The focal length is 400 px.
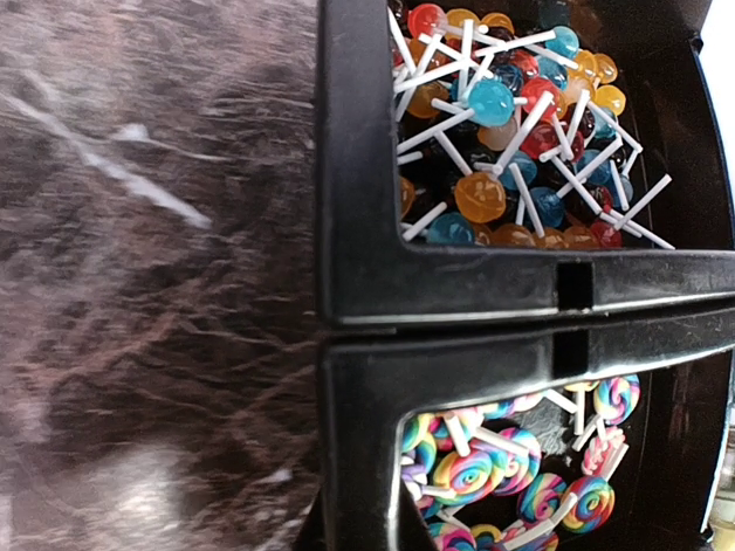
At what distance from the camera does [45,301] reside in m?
0.096

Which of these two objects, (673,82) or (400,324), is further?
(673,82)

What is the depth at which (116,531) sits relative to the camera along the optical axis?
10.4 centimetres

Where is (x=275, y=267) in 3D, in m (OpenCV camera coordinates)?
(-0.034, -0.003, 0.147)

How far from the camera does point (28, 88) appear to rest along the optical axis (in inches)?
3.48

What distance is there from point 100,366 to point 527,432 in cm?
14.8

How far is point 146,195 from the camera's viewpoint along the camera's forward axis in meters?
0.117

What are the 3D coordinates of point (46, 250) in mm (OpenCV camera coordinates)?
(-99, -8, 96)

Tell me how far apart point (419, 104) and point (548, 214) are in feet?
0.185

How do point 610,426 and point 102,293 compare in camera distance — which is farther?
point 610,426

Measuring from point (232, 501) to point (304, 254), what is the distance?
102mm

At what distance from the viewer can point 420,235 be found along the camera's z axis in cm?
11.8

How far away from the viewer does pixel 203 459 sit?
0.127 m

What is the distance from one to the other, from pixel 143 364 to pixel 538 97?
0.538 ft

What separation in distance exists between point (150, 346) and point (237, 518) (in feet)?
0.253

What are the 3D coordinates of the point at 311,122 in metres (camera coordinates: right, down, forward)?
(-0.023, -0.063, 0.156)

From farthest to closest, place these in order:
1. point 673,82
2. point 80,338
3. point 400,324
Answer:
point 673,82 > point 80,338 > point 400,324

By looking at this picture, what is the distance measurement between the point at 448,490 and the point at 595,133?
14.1cm

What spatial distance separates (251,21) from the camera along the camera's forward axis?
0.138 m

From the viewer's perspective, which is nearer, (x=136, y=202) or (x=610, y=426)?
(x=136, y=202)

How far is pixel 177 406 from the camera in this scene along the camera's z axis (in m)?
0.123

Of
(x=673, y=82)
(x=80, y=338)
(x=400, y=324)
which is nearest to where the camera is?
(x=400, y=324)

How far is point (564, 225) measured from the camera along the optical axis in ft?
0.421
